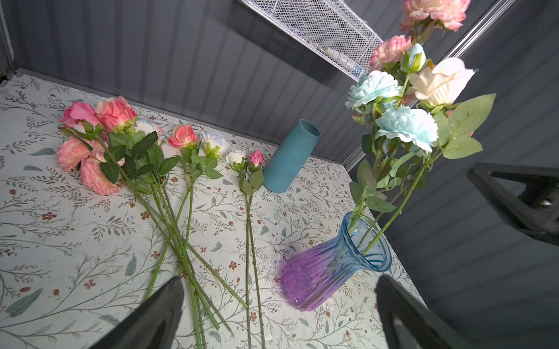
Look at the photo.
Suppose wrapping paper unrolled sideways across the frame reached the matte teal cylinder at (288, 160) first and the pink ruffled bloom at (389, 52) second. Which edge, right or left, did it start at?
left

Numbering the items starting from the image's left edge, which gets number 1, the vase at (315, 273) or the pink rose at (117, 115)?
the pink rose

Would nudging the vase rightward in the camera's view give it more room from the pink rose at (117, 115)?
yes

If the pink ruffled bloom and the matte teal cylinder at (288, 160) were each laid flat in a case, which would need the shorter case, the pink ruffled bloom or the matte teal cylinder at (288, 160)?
the pink ruffled bloom

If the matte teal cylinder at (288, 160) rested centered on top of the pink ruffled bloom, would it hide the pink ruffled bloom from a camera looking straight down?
yes

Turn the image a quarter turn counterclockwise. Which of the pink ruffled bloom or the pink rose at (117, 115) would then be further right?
the pink rose

